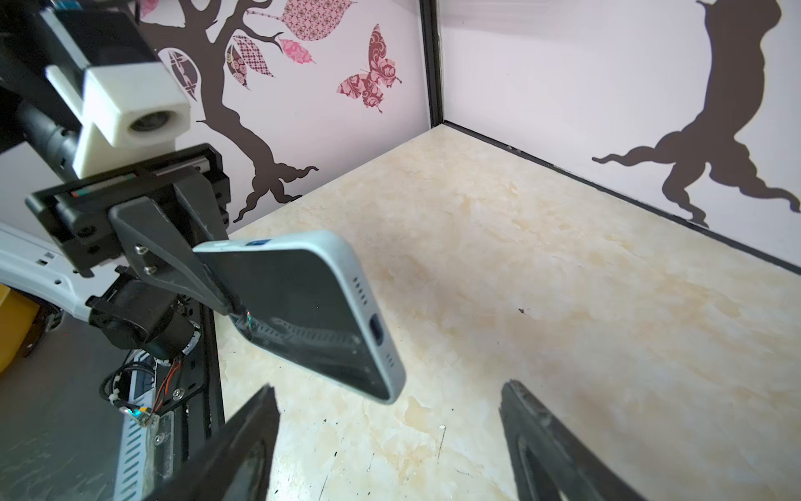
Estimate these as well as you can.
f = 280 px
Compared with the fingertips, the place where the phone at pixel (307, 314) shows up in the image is higher.
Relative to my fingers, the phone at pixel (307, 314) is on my left.
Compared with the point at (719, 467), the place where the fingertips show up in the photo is higher.
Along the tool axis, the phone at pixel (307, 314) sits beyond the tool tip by 1.1 in.
